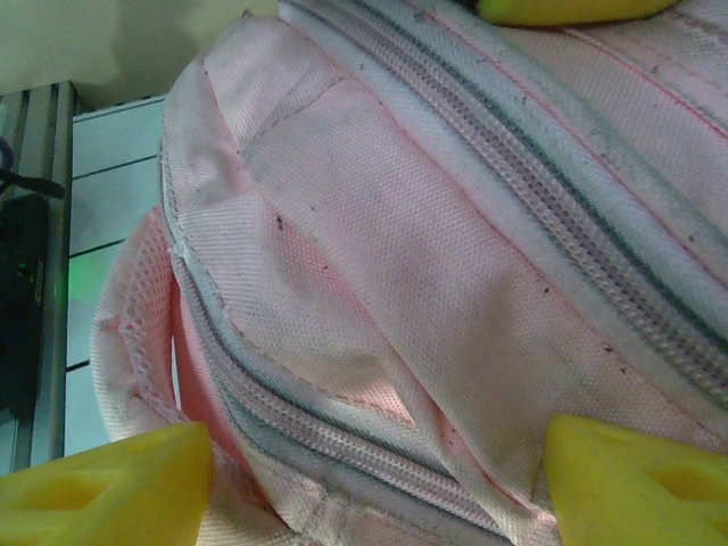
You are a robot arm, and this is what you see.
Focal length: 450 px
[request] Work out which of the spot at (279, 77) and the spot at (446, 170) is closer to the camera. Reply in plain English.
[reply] The nearer one is the spot at (446, 170).
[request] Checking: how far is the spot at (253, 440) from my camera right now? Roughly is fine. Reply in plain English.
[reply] The camera is 9cm from the spot at (253, 440).
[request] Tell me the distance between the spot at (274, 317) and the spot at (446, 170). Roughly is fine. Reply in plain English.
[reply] They're about 4cm apart.
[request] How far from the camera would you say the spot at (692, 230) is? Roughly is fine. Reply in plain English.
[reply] The camera is 7cm from the spot at (692, 230).
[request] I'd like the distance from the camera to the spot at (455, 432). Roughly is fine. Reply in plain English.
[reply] 8cm or so.
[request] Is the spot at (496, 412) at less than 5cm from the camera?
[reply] no
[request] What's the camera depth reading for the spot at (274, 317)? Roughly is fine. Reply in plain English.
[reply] It's about 9cm away.
